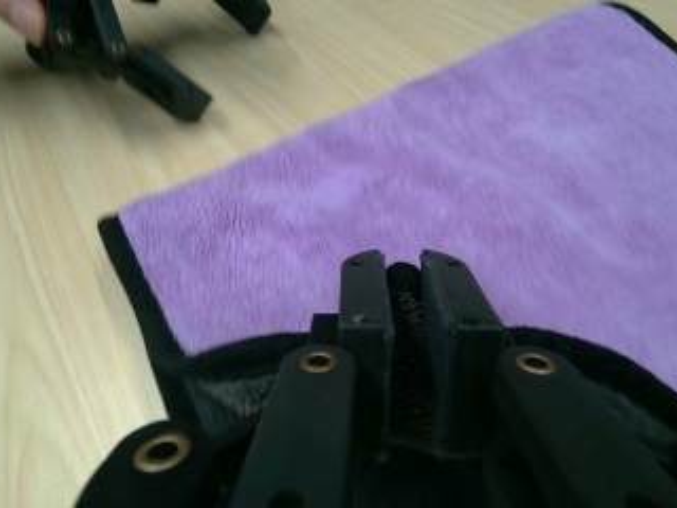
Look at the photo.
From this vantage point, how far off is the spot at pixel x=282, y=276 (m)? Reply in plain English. The depth of the spot at pixel x=282, y=276 is 0.178 m.
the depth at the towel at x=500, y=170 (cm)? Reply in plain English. The towel at x=500, y=170 appears at a camera distance of 19.7 cm.
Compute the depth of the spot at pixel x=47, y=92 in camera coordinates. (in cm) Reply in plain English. The range from the camera to the spot at pixel x=47, y=92 is 29.7 cm.
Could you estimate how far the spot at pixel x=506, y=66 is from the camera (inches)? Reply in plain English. The spot at pixel x=506, y=66 appears at a camera distance of 9.2 in.
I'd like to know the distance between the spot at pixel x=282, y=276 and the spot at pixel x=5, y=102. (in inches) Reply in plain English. The spot at pixel x=5, y=102 lies at a distance from the spot at pixel x=282, y=276 of about 9.6 in.
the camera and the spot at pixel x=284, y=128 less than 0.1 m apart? no
